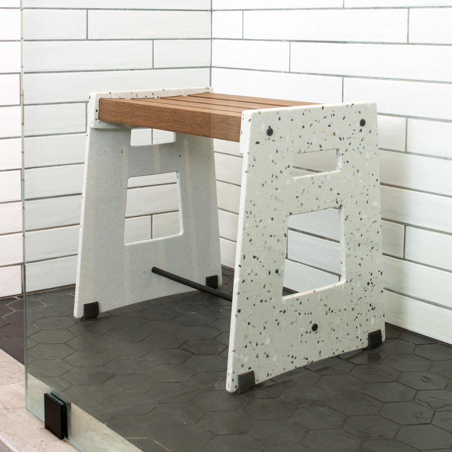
> longest dimension the white speckled stool leg seen at [265, 240]
Measure in meters.
approximately 0.45 metres
> What's the actual width across the shower stool seen at [259, 227]? Measure in meters.
approximately 0.51 metres
> Of the white speckled stool leg seen at [265, 240] and the metal crossbar rod seen at [192, 284], which one is farther from the camera?
the metal crossbar rod
> What distance is the shower stool seen at [259, 227] from the camera at? Measure in meters.
approximately 1.55 metres
